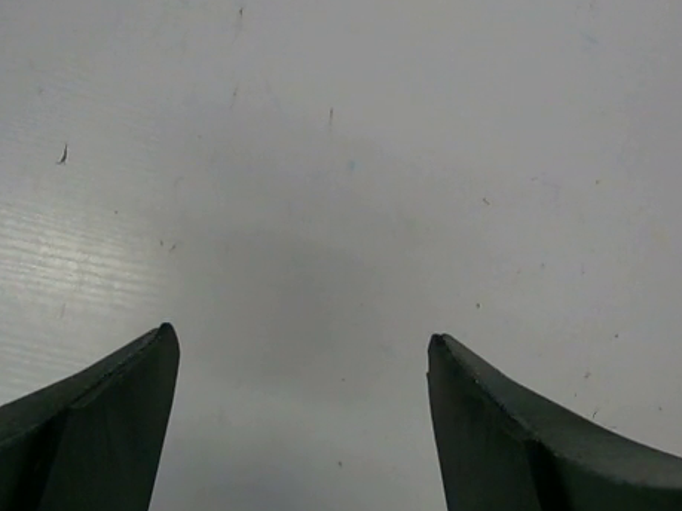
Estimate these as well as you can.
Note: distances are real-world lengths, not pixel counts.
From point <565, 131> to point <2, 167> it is 39.0 cm.
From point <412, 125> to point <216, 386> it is 22.0 cm.
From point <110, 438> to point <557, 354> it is 37.7 cm.
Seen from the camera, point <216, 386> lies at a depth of 33.4 cm.
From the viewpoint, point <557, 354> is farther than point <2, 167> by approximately 10.9 cm.
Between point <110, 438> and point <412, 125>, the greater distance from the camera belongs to point <412, 125>.
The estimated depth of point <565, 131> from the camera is 45.7 cm.
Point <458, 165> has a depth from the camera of 41.7 cm.
